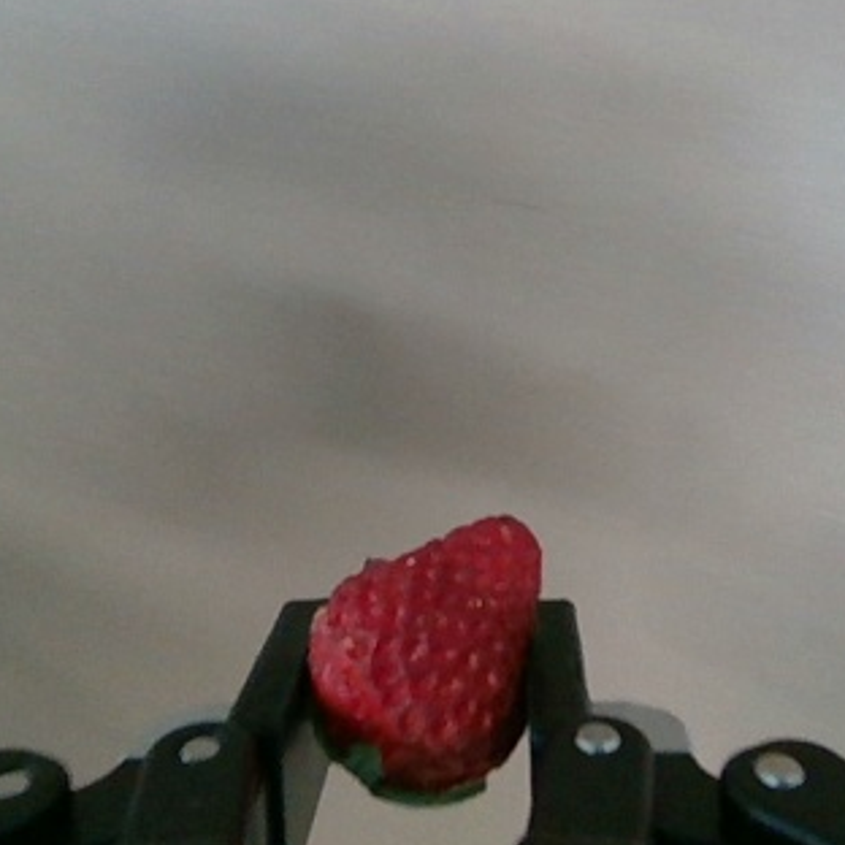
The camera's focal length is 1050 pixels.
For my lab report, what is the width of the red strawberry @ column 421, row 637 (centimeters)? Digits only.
2.9

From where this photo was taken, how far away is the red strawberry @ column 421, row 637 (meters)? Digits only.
0.137

